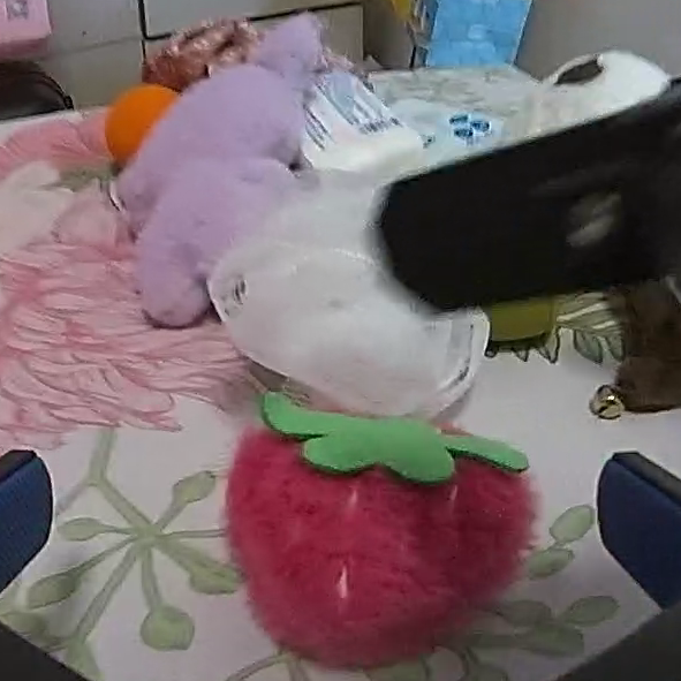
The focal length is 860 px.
The lilac furry plush toy, compared to the red strawberry plush, appears on the left side in the image.
Pushing the lilac furry plush toy to the red strawberry plush moves it, in depth from the camera, closer
Sliding the lilac furry plush toy over to the red strawberry plush would move it in the image in this vertical direction: down.
